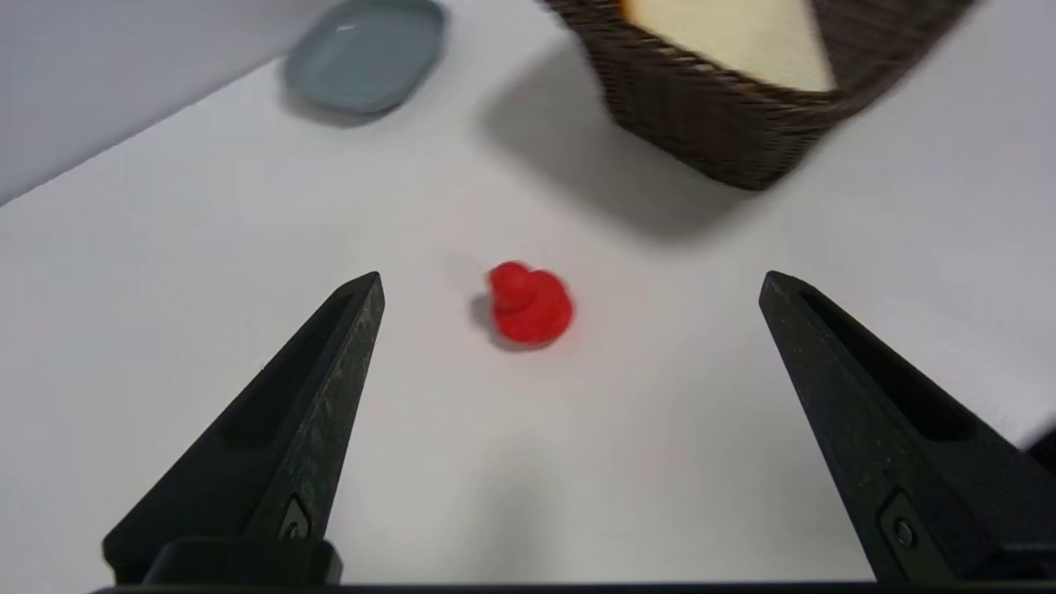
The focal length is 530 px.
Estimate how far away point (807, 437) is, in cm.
26.9
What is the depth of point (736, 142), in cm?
29.6
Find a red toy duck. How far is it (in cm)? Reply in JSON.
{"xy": [530, 303], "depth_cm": 29.9}
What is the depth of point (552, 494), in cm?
27.6
